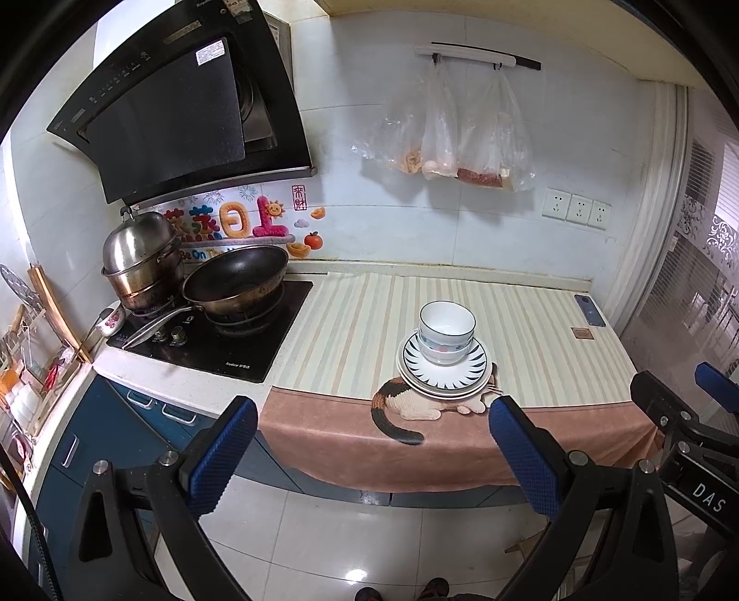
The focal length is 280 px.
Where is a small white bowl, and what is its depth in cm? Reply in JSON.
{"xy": [445, 322], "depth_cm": 55.1}
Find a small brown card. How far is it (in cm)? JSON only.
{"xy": [581, 332], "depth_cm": 65.3}
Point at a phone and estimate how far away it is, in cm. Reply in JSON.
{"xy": [586, 303], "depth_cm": 74.1}
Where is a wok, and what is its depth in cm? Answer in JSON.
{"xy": [232, 282], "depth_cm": 74.5}
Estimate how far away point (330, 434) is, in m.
0.48
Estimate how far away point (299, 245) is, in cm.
86.9
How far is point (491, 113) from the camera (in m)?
0.49
